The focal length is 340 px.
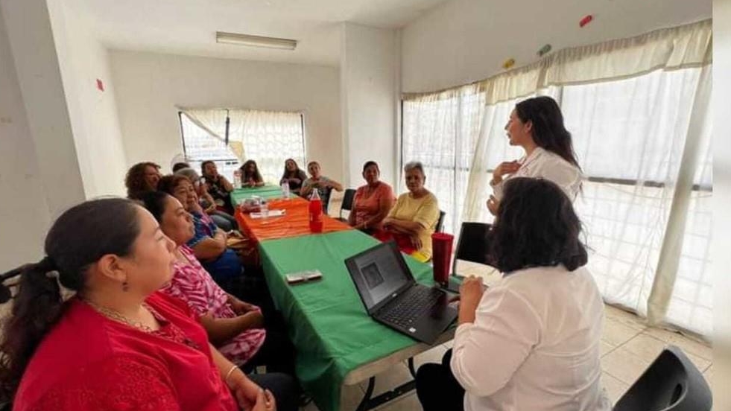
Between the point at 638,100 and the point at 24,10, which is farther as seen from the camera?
the point at 24,10

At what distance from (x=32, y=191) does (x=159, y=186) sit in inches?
80.1

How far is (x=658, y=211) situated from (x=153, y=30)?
18.1 feet

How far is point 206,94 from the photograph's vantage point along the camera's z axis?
18.4 feet

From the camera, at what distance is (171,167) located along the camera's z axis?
5.64 m

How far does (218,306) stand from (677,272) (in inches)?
106

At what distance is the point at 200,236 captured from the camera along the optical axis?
2056 mm

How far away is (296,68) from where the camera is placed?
6227mm

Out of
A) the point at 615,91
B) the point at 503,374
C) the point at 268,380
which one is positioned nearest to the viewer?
the point at 503,374

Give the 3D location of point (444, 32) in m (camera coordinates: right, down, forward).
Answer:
(0.85, -1.89, 3.74)

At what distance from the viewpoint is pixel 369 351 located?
1045 millimetres

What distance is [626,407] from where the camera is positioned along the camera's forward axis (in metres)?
0.97

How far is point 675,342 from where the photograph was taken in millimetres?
2176

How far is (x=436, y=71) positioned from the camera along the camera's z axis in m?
3.92

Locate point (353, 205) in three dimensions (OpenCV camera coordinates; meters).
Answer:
(-0.12, 0.00, 3.21)

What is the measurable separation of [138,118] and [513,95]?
213 inches

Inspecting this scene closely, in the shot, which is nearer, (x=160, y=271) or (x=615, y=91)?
(x=160, y=271)

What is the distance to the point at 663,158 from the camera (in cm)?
217

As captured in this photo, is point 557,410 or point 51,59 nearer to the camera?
point 557,410

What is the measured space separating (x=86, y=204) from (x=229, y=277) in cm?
124

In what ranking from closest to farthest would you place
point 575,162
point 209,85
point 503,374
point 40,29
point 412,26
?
point 503,374
point 575,162
point 40,29
point 412,26
point 209,85

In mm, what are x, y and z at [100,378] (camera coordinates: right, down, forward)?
(-532, 348, 660)

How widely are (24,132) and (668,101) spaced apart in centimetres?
489
